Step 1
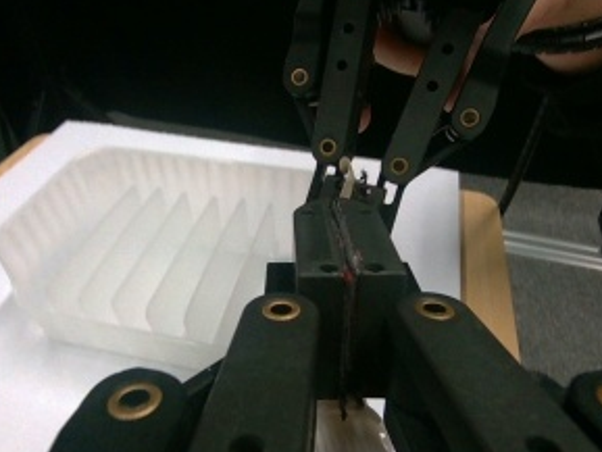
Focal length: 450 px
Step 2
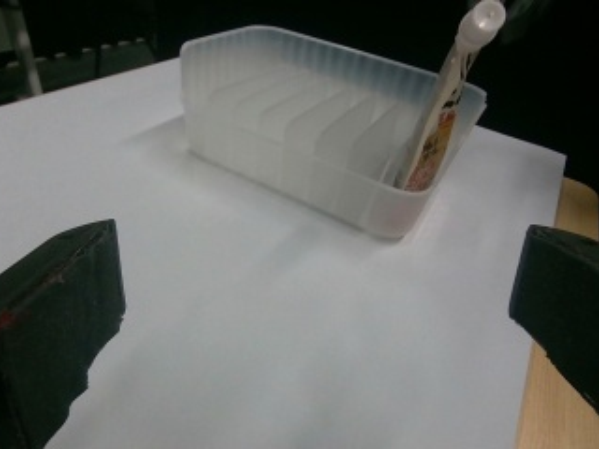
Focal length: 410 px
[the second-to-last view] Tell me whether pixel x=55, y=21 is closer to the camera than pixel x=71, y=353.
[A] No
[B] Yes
A

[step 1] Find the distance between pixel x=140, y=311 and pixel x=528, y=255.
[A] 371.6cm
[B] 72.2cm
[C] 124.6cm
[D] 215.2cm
C

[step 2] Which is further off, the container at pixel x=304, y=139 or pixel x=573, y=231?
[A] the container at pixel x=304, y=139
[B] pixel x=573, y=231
B

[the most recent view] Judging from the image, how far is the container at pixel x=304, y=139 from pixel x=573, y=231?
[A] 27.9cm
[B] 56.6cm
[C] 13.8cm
A

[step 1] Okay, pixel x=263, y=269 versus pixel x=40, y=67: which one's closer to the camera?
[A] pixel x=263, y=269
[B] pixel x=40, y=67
A

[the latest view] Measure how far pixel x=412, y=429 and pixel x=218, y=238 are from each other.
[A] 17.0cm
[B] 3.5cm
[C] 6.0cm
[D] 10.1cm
A

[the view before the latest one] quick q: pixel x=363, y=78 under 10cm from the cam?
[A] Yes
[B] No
B

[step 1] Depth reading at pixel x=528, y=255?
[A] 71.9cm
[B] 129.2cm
B

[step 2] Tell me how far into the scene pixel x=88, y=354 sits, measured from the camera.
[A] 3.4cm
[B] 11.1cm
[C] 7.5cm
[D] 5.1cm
C

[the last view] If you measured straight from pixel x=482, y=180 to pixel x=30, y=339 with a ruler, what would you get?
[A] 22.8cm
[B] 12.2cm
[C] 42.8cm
C

